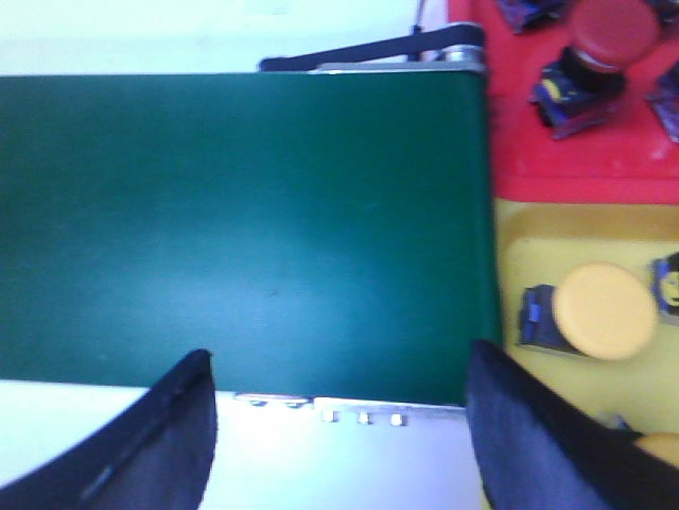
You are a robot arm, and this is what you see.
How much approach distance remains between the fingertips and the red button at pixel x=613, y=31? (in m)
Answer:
0.157m
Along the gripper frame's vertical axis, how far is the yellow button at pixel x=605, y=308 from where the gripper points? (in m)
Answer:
Down by 0.025m
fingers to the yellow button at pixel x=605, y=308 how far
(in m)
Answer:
0.136m
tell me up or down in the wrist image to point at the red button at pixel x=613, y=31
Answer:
Up
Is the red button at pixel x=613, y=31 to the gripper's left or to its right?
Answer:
Right
